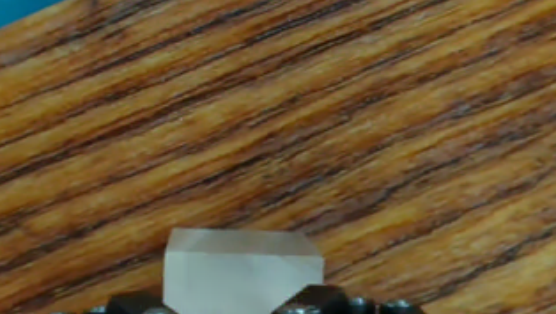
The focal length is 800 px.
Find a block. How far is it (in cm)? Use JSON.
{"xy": [238, 270], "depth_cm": 26.2}
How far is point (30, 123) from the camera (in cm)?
34.7
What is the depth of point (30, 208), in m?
0.347
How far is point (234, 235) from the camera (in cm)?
31.9
